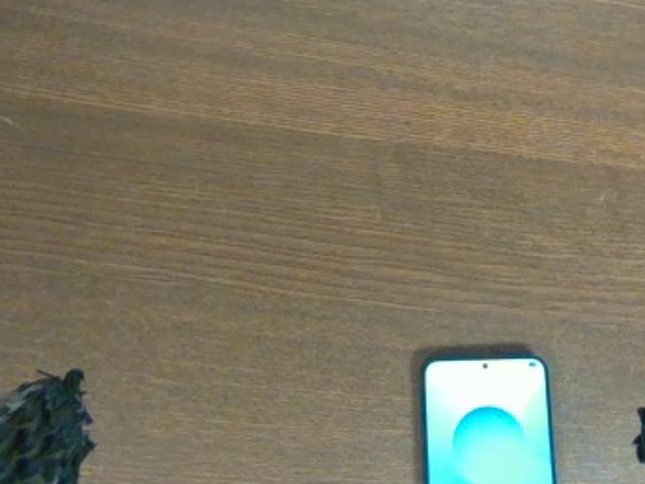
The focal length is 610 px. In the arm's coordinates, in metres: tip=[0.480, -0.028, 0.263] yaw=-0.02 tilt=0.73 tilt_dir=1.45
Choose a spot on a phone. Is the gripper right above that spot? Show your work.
Phone: pixel (488, 413)
Going straight down, the gripper lands at: (329, 381)
Error right in the image ≈ 0.092 m
Error up in the image ≈ -0.017 m
Image right, in the arm's axes = (cos(yaw), sin(yaw)) = (cos(-0.02), sin(-0.02)) = (1.000, -0.020)
Image up, in the arm's axes = (-sin(yaw), cos(yaw)) = (0.020, 1.000)
Move = error right × image right + error up × image up = 0.092 × (1.000, -0.020) + (-0.017) × (0.020, 1.000) = (0.092, -0.019) m
New position = tip + move = (0.480, -0.028) + (0.092, -0.019) = (0.572, -0.047) m
Distance to move = √(0.092² + (-0.019)²) = 0.094 m
Lined up (within 0.02 m)? 0.094 ≥ 0.02, so no
